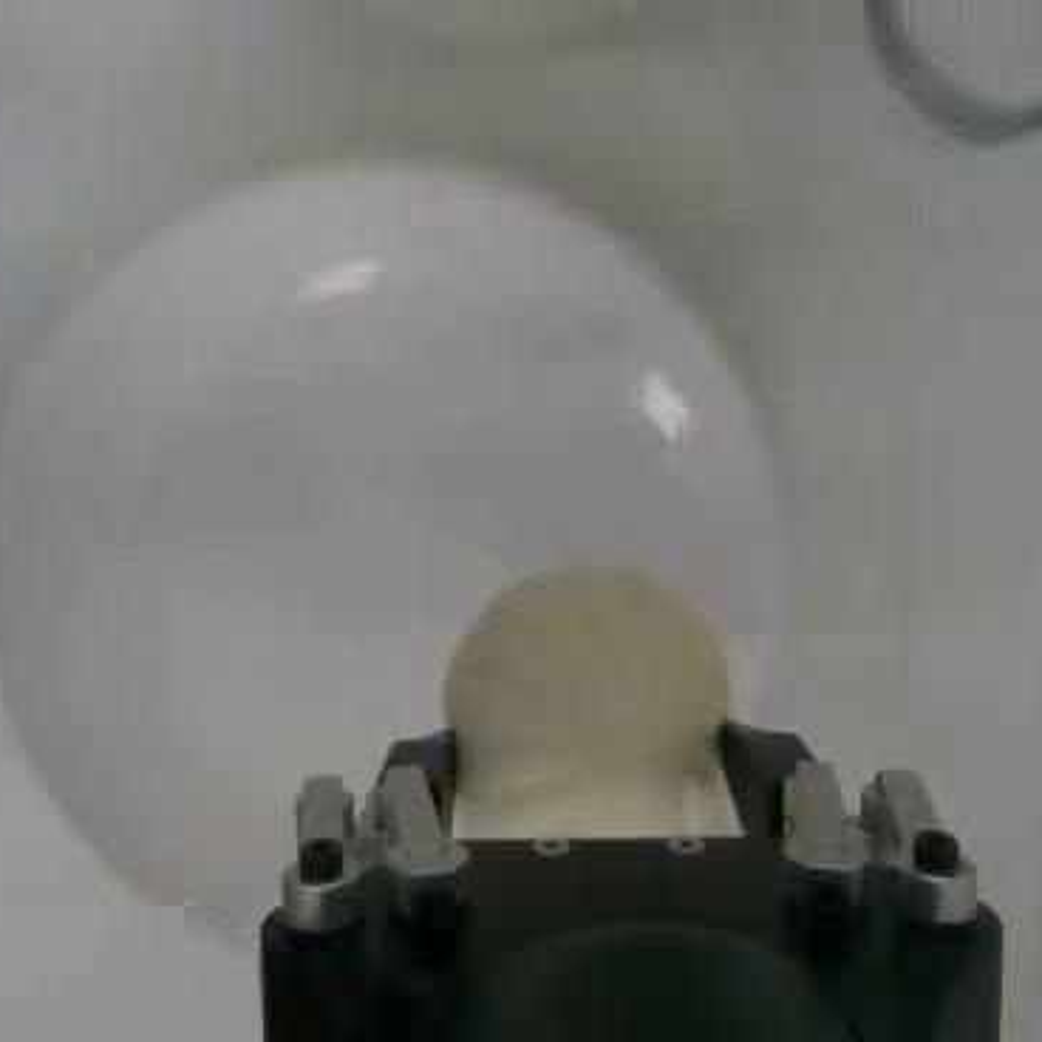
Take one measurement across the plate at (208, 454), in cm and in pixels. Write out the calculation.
Actual size ≈ 30.0 cm
Edge pixels: (1, 661), (722, 352)
Apparent size = √((722 - 1)² + (661 - 352)²) = 784 px
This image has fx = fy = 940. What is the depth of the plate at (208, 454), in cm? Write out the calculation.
Depth = focal length × actual size / apparent size = 940 × 30.0 / 784 = 36.0 cm
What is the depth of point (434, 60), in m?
0.38
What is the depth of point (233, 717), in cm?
36.1
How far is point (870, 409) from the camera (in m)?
0.45
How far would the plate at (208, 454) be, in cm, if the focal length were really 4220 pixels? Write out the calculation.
Depth = focal length × actual size / apparent size = 4220 × 30.0 / 784 = 161.5 cm
